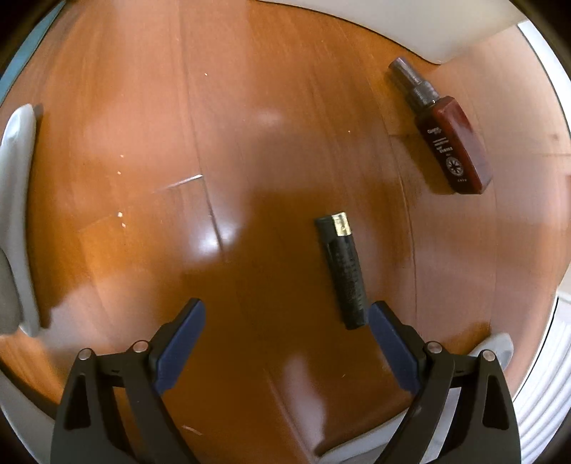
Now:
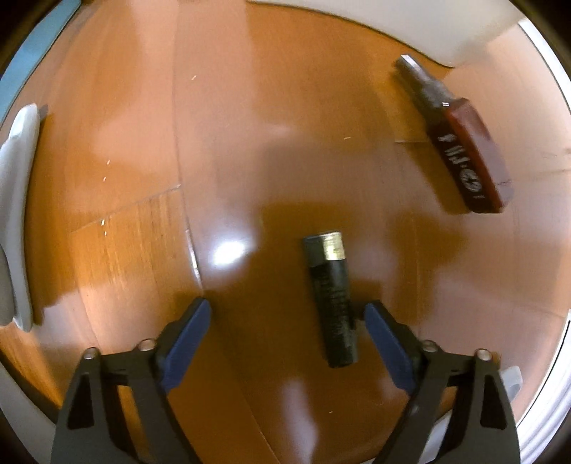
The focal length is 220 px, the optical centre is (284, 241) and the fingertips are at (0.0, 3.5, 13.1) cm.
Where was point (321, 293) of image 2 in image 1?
[336, 264]
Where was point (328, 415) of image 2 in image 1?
[342, 378]
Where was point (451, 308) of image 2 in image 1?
[442, 281]
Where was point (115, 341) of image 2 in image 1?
[136, 331]
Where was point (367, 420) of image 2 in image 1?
[375, 384]
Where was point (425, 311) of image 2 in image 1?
[419, 284]
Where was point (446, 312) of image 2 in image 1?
[438, 284]
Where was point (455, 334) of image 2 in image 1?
[447, 306]
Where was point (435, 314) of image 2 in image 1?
[428, 287]
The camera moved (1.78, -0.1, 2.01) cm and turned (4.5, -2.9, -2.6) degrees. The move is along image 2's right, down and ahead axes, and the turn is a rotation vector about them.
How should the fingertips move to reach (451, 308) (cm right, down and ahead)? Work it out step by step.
Same point in image 1: (442, 281)
Lens distortion: too large to triangulate
Estimated depth: about 13.6 cm
Right of the camera: about 13.8 cm
Down from the camera: about 5.6 cm
Offset = (right, down, depth) - fingertips = (13.8, 5.6, 13.6) - (0.0, 3.5, 13.1) = (13.8, 2.1, 0.5) cm
Between the fingers? no
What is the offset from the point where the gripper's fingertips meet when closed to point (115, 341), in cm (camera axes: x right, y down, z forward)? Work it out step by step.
Same point in image 1: (136, 331)
Lens distortion: too large to triangulate
Estimated depth: about 13.6 cm
Right of the camera: about -15.1 cm
Down from the camera: about 8.9 cm
Offset = (right, down, depth) - fingertips = (-15.1, 8.9, 13.6) - (0.0, 3.5, 13.1) = (-15.1, 5.4, 0.5) cm
Between the fingers? no
